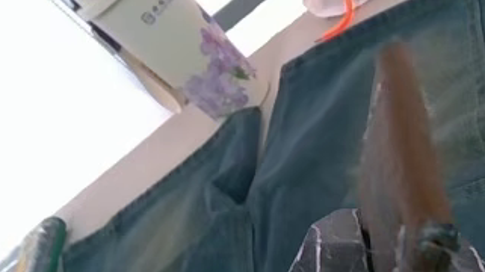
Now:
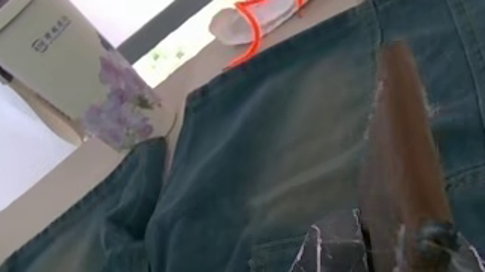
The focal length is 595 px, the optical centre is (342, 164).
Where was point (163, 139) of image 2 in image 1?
[258, 109]
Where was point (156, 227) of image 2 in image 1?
[258, 192]
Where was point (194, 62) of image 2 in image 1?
[287, 33]
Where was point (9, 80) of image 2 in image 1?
[118, 50]
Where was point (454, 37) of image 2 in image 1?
out of view
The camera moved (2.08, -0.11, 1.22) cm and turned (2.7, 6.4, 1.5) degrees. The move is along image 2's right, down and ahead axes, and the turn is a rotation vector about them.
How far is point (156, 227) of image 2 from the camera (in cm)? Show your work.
In image 1: (258, 192)
Lens distortion: small
With the camera's turn undone = (258, 192) rotated by (-2.7, -6.4, -1.5) degrees = (190, 224)
Shift in x = 190 - 156 = 34 px
Pixels from centre = 190 - 342 = -152 px
Depth = (focal length * move right - pixels from centre * move ahead) / shift = (595 * 2.08 - (-152) * 1.22) / 34 = (1237.6 - (-185.44)) / 34 = 1423.04 / 34 = 41.9 cm
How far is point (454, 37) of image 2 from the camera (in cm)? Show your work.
In image 1: out of view, so can't triangulate
Estimated depth ≈ 38.3 cm
